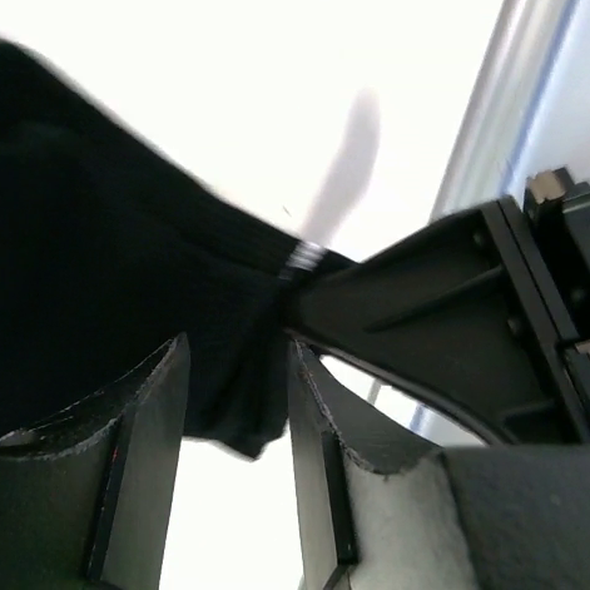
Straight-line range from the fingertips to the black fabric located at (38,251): 0.063 m.
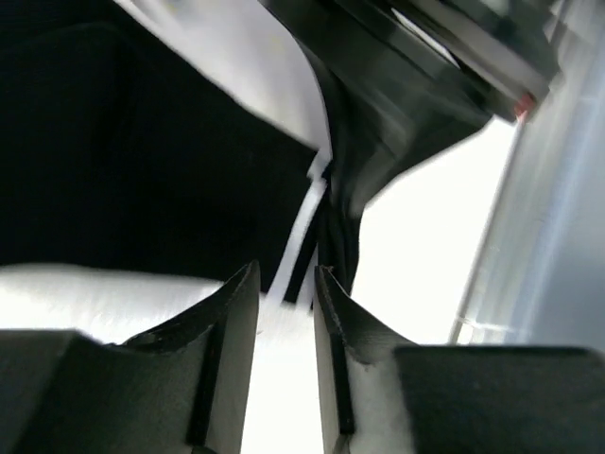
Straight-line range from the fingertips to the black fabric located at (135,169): 0.082 m.
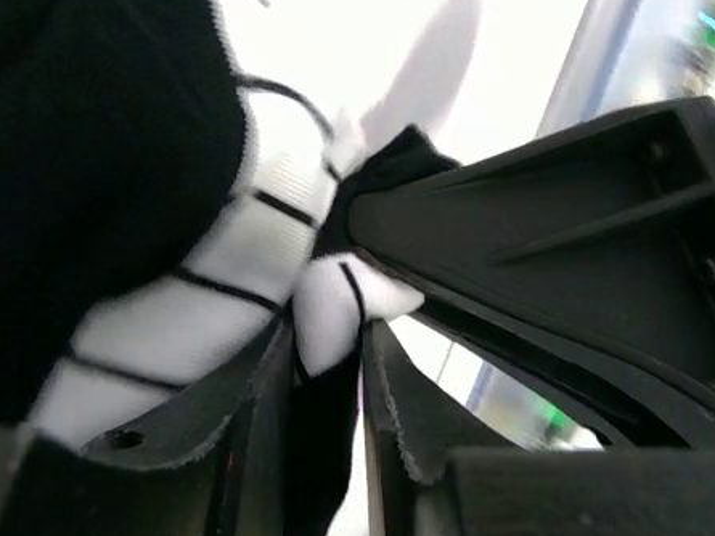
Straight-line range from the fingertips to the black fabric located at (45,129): 0.087 m.
